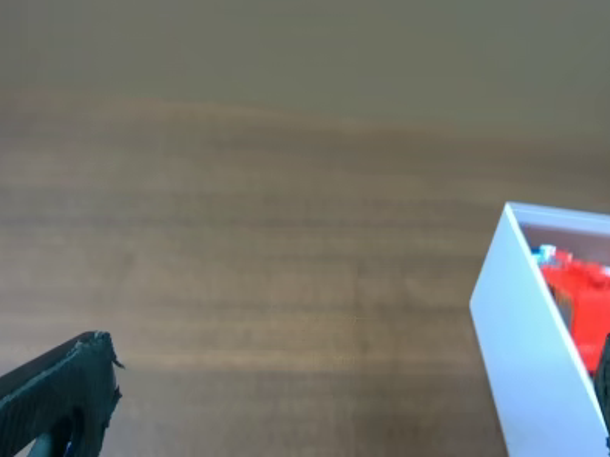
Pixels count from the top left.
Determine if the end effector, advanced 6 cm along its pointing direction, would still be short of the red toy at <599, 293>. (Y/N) Y
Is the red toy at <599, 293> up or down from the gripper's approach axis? Down
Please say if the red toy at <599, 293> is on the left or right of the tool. Right
